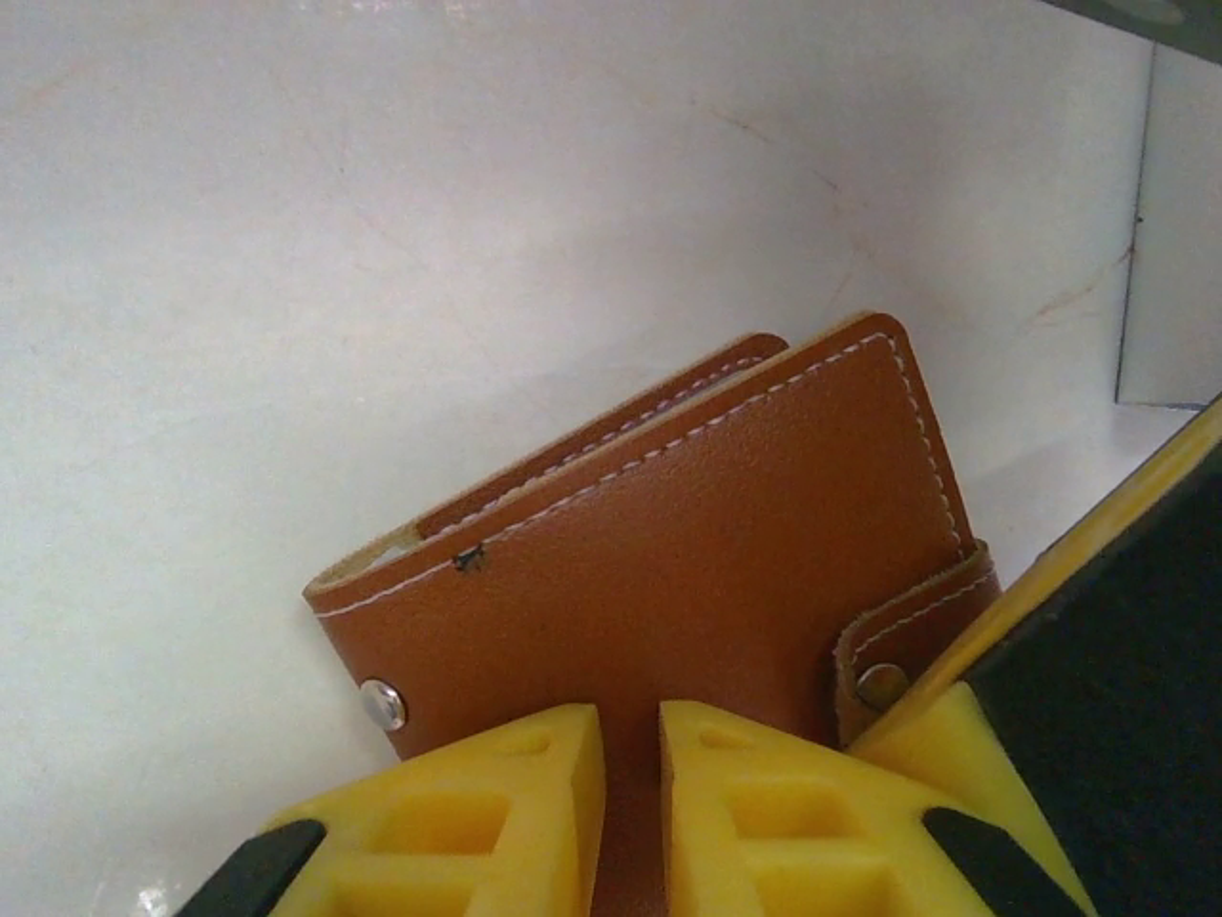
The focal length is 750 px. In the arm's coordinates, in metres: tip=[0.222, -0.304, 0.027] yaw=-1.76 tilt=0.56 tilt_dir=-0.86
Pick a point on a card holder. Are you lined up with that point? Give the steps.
Card holder: at (707, 554)
Spot straight below the gripper: (624, 737)
Offset right in the picture ≈ 0.010 m
Offset up in the picture ≈ 0.022 m
Picture right, in the arm's axes = (cos(yaw), sin(yaw)) = (cos(-1.76), sin(-1.76)) = (-0.188, -0.982)
Picture up, in the arm's axes = (-sin(yaw), cos(yaw)) = (0.982, -0.188)
Move = offset right × picture right + offset up × picture up = 0.010 × (-0.188, -0.982) + 0.022 × (0.982, -0.188) = (0.020, -0.014) m
Goal = tip + move = (0.222, -0.304) + (0.020, -0.014) = (0.242, -0.318) m
Distance to move = √(0.020² + (-0.014)²) = 0.024 m
Lined up (within 0.02 m)? 0.024 ≥ 0.02, so no
